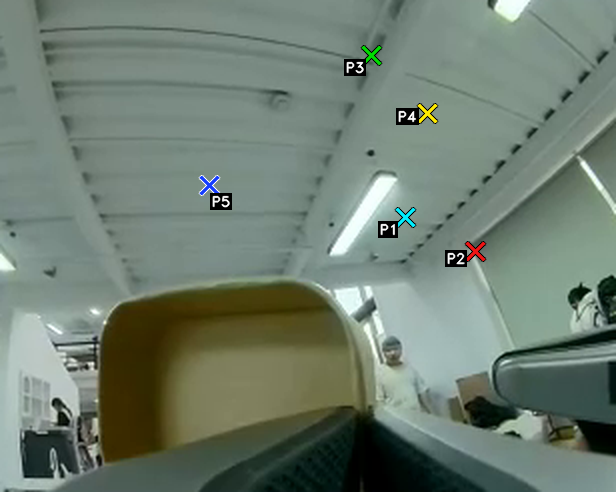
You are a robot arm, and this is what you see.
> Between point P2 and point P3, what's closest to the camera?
Going with point P3.
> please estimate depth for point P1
The depth is 3.49 m.
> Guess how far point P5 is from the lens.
It's about 2.45 m away.
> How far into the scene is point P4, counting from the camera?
Its depth is about 2.16 m.
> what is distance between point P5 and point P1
Estimated: 2.23 m.
